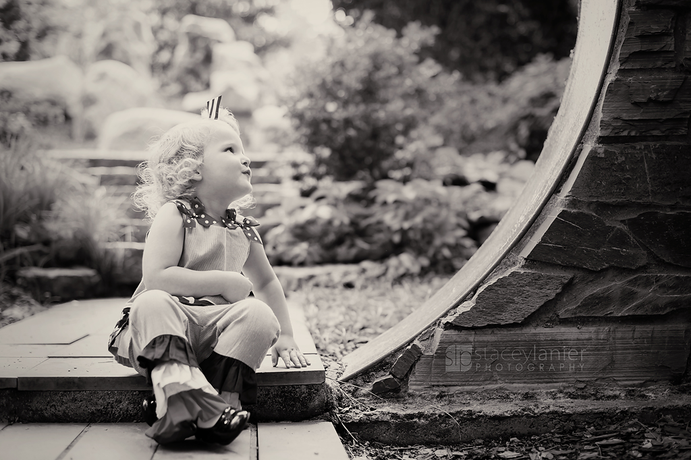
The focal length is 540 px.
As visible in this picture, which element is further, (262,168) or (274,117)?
(274,117)

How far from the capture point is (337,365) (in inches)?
91.4

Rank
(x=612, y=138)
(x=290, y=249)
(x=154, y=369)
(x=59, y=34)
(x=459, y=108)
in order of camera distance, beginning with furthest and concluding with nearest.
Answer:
1. (x=59, y=34)
2. (x=459, y=108)
3. (x=290, y=249)
4. (x=612, y=138)
5. (x=154, y=369)

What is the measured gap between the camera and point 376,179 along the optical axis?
563cm

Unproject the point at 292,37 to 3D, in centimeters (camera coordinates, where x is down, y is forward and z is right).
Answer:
(-815, 2269, -224)

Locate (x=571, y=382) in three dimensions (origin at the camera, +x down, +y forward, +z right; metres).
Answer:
(0.55, 1.95, 0.83)

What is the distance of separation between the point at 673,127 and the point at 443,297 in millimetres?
1052

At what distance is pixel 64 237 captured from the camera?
4156 millimetres

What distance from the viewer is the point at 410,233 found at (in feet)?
16.6

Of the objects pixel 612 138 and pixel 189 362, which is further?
pixel 612 138

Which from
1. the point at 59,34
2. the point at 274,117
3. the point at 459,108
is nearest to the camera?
the point at 459,108

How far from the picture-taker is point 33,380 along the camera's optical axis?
175 centimetres

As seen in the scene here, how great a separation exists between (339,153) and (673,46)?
3.89 m

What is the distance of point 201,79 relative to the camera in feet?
48.5

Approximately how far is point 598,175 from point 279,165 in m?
4.73

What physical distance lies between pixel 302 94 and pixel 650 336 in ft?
14.3

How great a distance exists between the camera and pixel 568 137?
6.72 ft

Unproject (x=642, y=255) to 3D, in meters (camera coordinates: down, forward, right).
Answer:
(0.09, 1.91, 1.06)

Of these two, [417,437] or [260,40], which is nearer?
[417,437]

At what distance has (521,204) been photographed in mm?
2213

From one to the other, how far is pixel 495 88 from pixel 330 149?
17.0ft

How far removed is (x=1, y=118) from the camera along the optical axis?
538cm

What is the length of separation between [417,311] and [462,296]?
587mm
